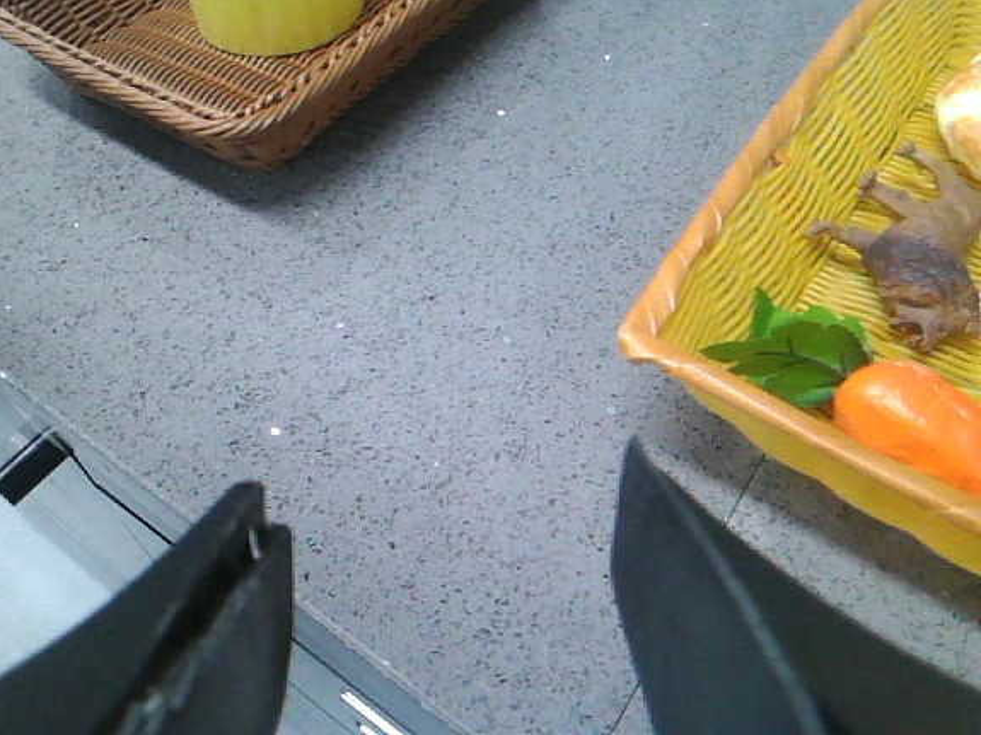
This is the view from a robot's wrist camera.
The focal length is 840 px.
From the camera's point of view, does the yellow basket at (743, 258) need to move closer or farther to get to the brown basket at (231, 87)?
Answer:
Farther.
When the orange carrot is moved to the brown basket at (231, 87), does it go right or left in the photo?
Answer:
Left.
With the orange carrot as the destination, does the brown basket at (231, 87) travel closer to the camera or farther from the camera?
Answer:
Closer.
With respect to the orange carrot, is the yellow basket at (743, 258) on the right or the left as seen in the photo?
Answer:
Left.
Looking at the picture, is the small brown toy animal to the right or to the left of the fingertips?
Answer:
Right.
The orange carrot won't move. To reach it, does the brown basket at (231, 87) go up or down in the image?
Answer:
Down.
